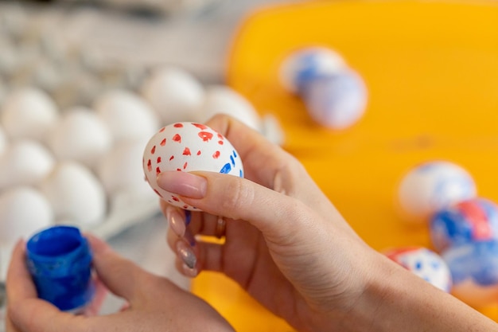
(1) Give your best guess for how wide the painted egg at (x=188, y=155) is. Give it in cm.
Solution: roughly 4.4 centimetres
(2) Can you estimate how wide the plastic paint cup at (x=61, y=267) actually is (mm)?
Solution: roughly 33 millimetres
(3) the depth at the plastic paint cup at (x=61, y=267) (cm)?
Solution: roughly 51.3 centimetres
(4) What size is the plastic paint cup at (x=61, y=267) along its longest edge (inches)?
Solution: roughly 1.8 inches
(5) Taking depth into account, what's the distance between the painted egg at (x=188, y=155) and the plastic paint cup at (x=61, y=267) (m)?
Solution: roughly 0.100 metres
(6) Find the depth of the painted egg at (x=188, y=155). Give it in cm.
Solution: roughly 46.8 centimetres
